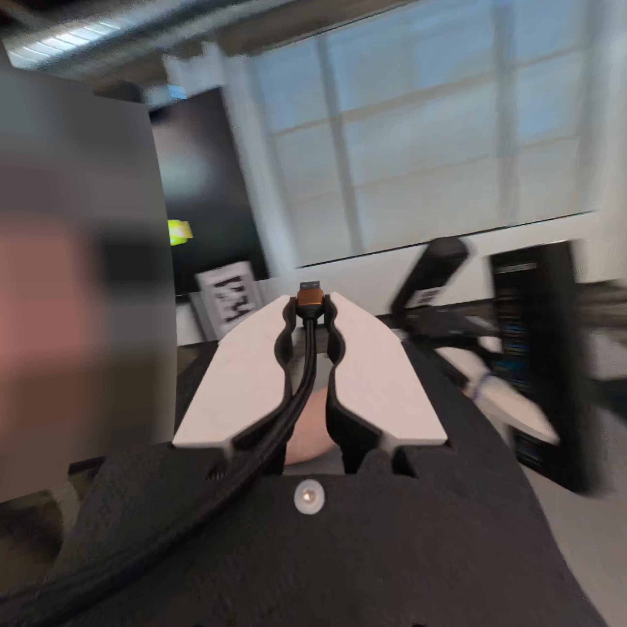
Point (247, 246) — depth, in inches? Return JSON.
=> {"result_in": 59.0}
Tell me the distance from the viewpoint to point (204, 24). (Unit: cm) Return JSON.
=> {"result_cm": 193.3}
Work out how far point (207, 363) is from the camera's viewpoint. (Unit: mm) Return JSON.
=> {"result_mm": 86}
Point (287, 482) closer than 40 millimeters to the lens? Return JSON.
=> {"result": false}
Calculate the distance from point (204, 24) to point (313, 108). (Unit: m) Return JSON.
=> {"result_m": 1.048}
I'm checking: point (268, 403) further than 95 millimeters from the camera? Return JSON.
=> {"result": false}
